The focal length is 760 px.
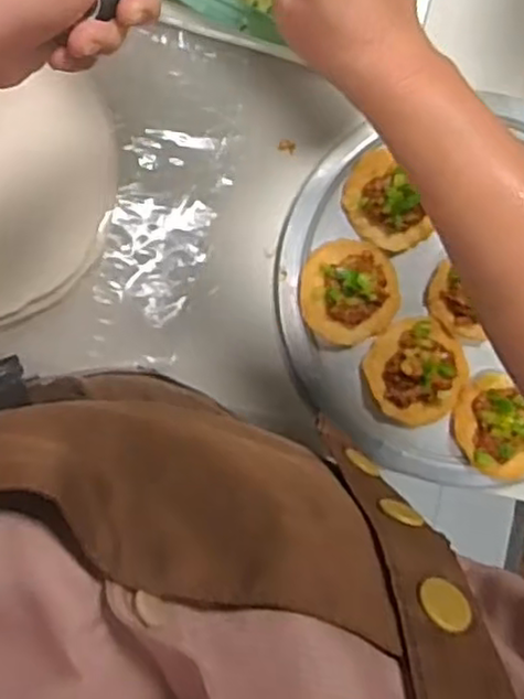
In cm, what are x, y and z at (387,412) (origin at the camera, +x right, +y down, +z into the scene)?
(9.7, 4.4, 62.9)

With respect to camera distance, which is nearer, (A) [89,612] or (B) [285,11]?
(A) [89,612]

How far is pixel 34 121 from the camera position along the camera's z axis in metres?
0.545

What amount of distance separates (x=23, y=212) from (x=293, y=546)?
0.399m

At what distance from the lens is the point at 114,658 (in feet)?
0.738

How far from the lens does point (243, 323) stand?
61.7cm

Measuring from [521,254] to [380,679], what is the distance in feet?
0.670

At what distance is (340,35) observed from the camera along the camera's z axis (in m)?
0.348

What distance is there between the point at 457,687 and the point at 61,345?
0.425 meters

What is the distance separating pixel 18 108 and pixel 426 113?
0.328 meters

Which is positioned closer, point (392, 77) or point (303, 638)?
point (303, 638)

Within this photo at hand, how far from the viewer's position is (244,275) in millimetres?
614

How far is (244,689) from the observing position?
21.8 cm

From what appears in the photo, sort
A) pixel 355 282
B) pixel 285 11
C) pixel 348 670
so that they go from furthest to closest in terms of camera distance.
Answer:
pixel 355 282
pixel 285 11
pixel 348 670

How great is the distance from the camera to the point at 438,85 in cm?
36.3

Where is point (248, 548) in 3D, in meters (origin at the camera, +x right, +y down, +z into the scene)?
(-0.005, 0.057, 0.243)

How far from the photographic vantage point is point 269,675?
220 millimetres

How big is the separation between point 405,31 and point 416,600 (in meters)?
0.255

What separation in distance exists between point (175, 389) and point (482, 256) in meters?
0.205

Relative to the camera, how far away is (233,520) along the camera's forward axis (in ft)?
0.827

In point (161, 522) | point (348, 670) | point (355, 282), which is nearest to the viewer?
point (348, 670)

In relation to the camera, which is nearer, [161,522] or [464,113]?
[161,522]

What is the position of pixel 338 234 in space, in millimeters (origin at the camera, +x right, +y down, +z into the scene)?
(61, -97, 618)
